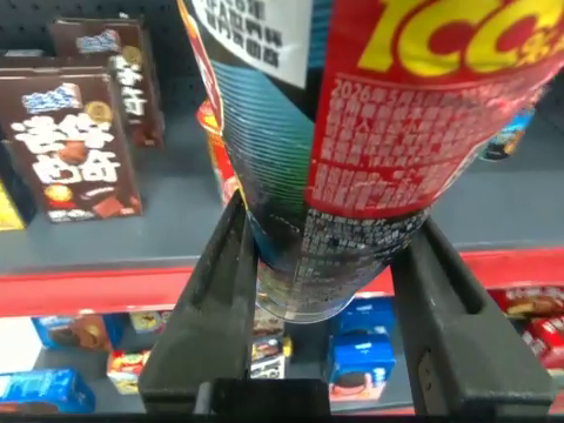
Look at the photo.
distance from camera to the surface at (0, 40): 0.481 metres.
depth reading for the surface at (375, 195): 0.063 metres.
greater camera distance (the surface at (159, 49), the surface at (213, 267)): The surface at (159, 49).
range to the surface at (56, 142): 0.325 metres.
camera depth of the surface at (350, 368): 0.592 metres.
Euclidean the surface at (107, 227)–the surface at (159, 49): 0.260 metres.
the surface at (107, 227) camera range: 0.379 metres.
